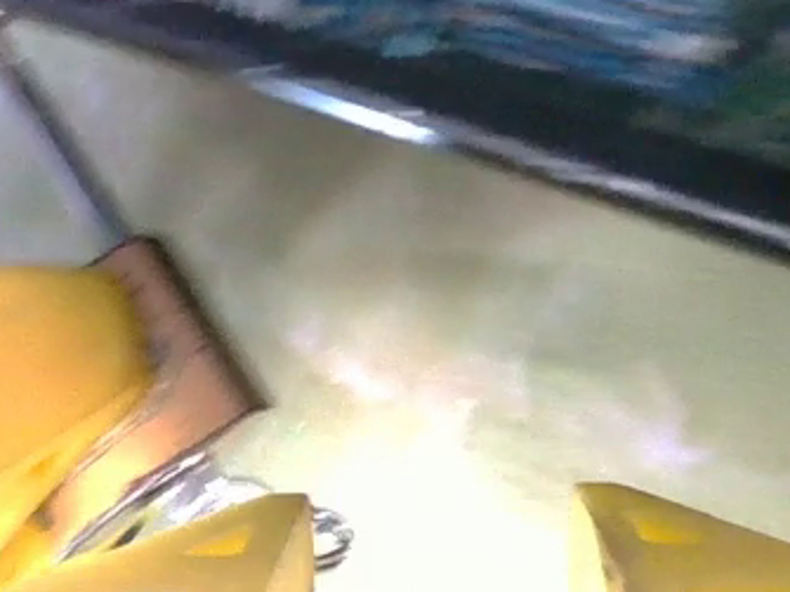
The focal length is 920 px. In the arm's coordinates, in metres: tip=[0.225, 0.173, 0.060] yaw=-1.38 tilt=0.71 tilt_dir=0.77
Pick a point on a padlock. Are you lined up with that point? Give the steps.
Padlock: pixel (170, 343)
Where the gripper would land if lowered straight down: (585, 456)
Offset right in the picture ≈ -0.031 m
Offset up in the picture ≈ 0.019 m
Picture right, in the arm's axes = (cos(yaw), sin(yaw)) = (cos(-1.38), sin(-1.38)) = (0.190, -0.982)
Picture up, in the arm's axes = (-sin(yaw), cos(yaw)) = (0.982, 0.190)
Move = offset right · picture right + offset up · picture up = -0.031 · (0.190, -0.982) + 0.019 · (0.982, 0.190) = (0.013, 0.034) m
Goal = tip + move = (0.225, 0.173) + (0.013, 0.034) = (0.238, 0.207) m
Length of the move = √(0.013² + 0.034²) = 0.036 m
Lined up (within 0.02 m)? 0.036 ≥ 0.02, so no
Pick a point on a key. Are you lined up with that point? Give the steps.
Key: pixel (331, 536)
Where the gripper would land if lowered straight down: (585, 456)
Offset right in the picture ≈ -0.045 m
Offset up in the picture ≈ -0.015 m
Picture right, in the arm's axes = (cos(yaw), sin(yaw)) = (cos(-1.38), sin(-1.38)) = (0.190, -0.982)
Picture up, in the arm's axes = (-sin(yaw), cos(yaw)) = (0.982, 0.190)
Move = offset right · picture right + offset up · picture up = -0.045 · (0.190, -0.982) + (-0.015) · (0.982, 0.190) = (-0.023, 0.041) m
Goal = tip + move = (0.225, 0.173) + (-0.023, 0.041) = (0.202, 0.214) m
Length of the move = √((-0.023)² + 0.041²) = 0.047 m
Lined up (within 0.02 m)? 0.047 ≥ 0.02, so no
